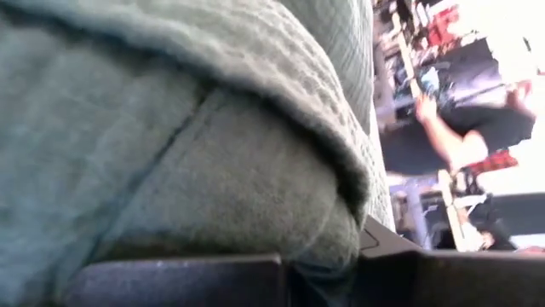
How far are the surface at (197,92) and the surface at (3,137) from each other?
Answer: 3.9 cm
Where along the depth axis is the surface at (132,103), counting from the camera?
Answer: 5.6 cm
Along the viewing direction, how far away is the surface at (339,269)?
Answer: 6.0 cm
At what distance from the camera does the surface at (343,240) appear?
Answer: 6.0 cm
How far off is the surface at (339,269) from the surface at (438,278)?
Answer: 2.8 cm
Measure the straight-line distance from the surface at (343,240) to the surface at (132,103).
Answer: 5.3 cm
